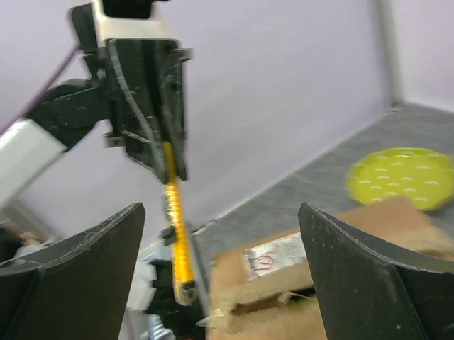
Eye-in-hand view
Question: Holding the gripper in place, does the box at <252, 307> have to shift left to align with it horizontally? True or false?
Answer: True.

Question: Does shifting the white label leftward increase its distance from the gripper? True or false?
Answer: False.

